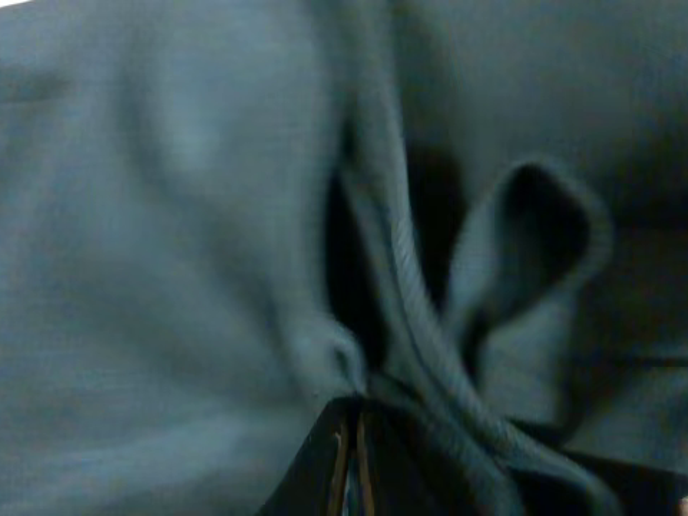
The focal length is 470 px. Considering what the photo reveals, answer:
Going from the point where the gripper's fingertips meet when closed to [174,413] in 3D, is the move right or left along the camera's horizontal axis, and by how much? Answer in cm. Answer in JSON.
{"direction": "left", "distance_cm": 5.0}

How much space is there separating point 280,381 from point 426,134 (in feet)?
0.25

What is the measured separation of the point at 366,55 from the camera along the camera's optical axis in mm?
104

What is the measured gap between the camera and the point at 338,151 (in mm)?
112

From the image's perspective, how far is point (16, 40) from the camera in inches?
4.31

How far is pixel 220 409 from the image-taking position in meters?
0.13

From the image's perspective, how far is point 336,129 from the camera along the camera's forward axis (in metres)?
0.11

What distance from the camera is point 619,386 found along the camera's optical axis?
0.386ft

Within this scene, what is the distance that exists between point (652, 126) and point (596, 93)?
0.02 m

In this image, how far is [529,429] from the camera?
0.12 metres

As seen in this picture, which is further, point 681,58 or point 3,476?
point 3,476

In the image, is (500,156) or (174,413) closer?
(500,156)

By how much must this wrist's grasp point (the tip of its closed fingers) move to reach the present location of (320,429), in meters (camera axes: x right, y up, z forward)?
(-0.006, 0.005, -0.016)

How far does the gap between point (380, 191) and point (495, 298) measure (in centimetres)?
4.0

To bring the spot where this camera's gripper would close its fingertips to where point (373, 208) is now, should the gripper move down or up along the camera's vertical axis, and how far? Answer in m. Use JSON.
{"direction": "up", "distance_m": 0.046}

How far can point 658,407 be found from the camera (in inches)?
4.61

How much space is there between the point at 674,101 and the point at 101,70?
13.6cm

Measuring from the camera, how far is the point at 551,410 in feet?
0.39

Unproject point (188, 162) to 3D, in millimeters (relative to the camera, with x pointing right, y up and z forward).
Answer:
(-38, 23, 115)

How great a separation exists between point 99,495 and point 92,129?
0.11 meters

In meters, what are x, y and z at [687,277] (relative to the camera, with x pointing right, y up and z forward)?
(0.087, -0.005, 0.114)

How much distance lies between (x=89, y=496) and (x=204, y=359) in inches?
2.30

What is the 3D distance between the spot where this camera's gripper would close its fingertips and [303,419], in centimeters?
3.6

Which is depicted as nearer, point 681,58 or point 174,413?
point 681,58

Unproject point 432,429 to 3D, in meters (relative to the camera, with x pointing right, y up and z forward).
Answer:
(0.022, -0.042, 0.114)
